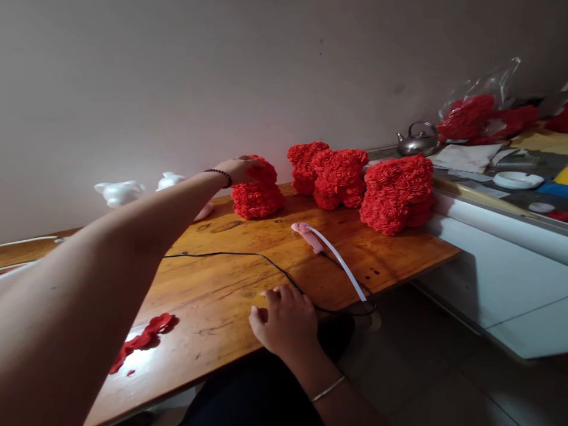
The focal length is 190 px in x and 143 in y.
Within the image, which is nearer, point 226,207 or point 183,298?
point 183,298

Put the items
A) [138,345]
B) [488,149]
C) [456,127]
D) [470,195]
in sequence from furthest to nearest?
[456,127] → [488,149] → [470,195] → [138,345]

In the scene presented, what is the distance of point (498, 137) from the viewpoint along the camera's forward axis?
2.289 feet

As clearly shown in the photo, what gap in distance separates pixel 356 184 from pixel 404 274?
0.344 meters

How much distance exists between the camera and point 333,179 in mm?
531

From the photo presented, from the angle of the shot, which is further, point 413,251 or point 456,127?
point 456,127

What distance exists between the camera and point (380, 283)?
35.4 cm

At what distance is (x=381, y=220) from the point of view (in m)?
0.444

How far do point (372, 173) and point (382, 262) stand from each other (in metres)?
0.268

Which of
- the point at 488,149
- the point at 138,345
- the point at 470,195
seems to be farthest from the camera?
the point at 488,149

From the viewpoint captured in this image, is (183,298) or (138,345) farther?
(183,298)

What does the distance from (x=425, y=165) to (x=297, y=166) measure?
0.387 m

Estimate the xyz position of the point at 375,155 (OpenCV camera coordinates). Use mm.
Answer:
(396, -331, 778)

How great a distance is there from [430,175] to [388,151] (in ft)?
1.701

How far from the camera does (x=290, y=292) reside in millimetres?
339

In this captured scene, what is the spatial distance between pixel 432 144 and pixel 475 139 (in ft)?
0.967

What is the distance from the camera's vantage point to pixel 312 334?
29.0 centimetres

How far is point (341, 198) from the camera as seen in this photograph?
58.7cm

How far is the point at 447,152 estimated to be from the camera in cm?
60.0

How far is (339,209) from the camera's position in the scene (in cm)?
61.0

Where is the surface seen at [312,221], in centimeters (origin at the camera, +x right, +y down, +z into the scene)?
(8.9, 3.7, 57.4)

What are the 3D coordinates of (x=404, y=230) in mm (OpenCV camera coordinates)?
(334, 64, 484)

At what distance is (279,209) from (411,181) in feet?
1.335
